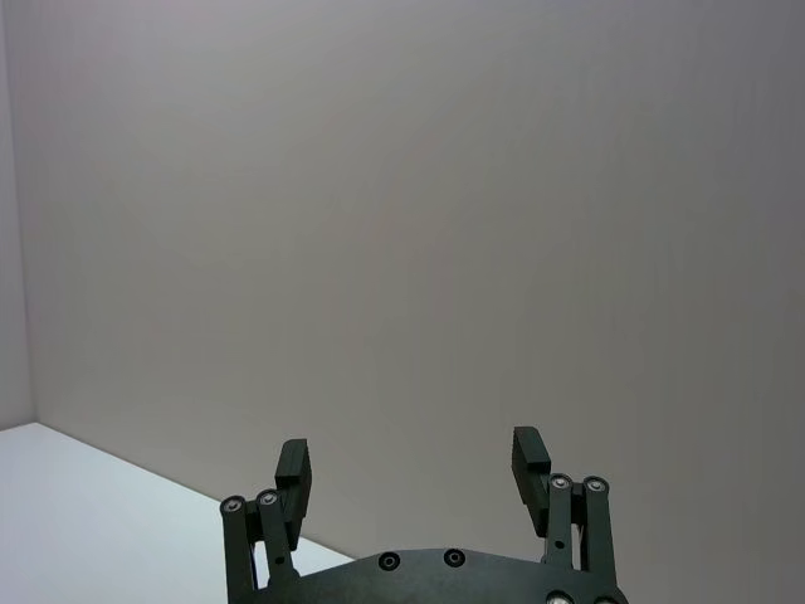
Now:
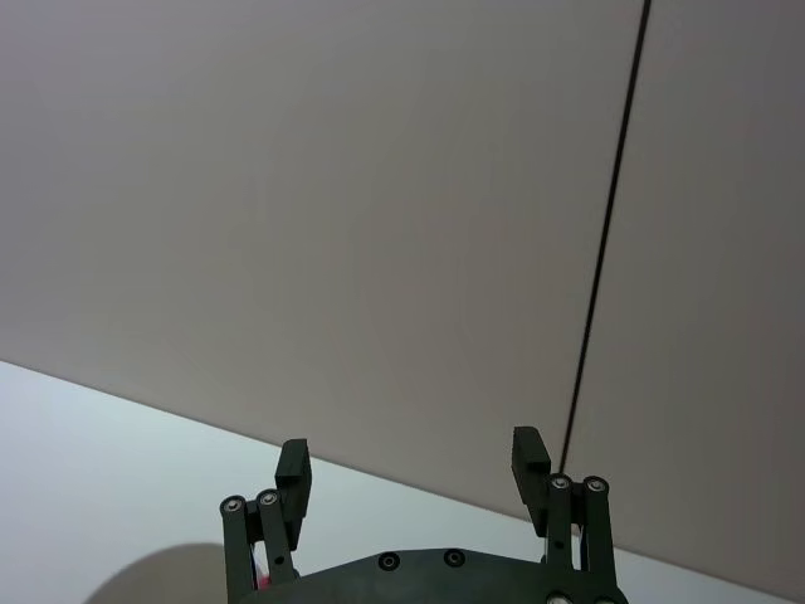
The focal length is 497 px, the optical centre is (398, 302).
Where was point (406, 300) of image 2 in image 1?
[555, 391]
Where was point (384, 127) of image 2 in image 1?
[533, 198]
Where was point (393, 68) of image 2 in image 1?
[545, 137]
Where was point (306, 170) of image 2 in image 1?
[440, 246]
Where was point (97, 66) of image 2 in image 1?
[234, 154]
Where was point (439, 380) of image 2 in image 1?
hidden
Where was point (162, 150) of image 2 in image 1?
[287, 230]
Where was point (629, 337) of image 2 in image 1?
out of view
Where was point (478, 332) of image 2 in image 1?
[650, 433]
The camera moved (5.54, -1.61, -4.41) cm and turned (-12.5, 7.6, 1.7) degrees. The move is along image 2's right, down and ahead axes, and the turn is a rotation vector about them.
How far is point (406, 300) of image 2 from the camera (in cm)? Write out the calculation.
Same point in image 1: (555, 391)
Lens distortion: small
With the camera's turn undone = (555, 391) rotated by (12.5, -7.6, -1.7) degrees = (484, 277)
Disparity in x = 484 − 406 = 78 px
Pixels from centre = 484 − 398 = 86 px
Depth = (focal length × move right − pixels from centre × move ahead) / disparity = (497 × 5.54 − 86 × (-4.41)) / 78 = (2753.38 − (-379.26)) / 78 = 3132.64 / 78 = 40.2 cm
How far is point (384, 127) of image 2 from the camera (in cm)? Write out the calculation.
Same point in image 1: (533, 198)
Lens distortion: small
With the camera's turn undone = (533, 198) rotated by (12.5, -7.6, -1.7) degrees = (466, 79)
Disparity in x = 466 − 384 = 82 px
Pixels from centre = 466 − 398 = 68 px
Depth = (focal length × move right − pixels from centre × move ahead) / disparity = (497 × 5.54 − 68 × (-4.41)) / 82 = (2753.38 − (-299.88)) / 82 = 3053.26 / 82 = 37.2 cm
